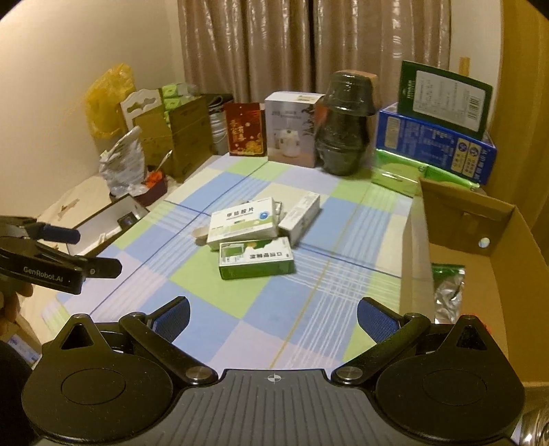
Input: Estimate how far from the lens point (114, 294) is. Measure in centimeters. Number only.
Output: 37.3
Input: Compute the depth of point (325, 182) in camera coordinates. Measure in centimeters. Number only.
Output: 61.3
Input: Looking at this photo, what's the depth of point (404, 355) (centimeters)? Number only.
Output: 6.2
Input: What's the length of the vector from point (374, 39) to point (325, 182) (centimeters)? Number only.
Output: 116.5
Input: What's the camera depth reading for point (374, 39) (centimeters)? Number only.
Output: 105.0
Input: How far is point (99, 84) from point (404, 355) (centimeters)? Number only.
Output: 177.8
